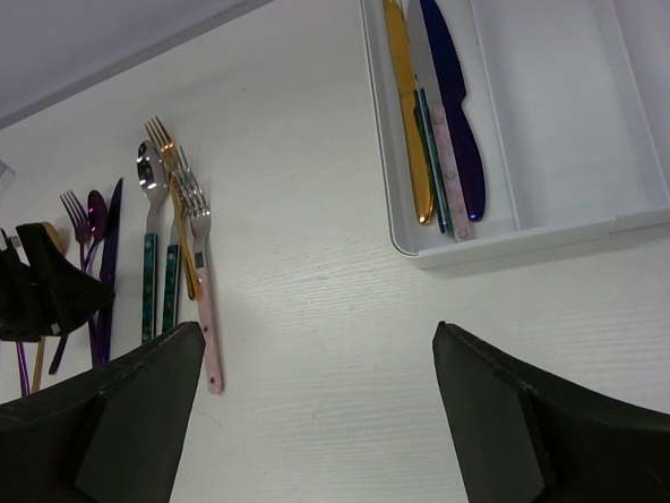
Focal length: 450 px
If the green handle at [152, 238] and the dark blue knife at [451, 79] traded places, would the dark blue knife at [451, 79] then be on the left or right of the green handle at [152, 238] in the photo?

Left.

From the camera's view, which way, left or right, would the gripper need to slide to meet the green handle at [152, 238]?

Left.

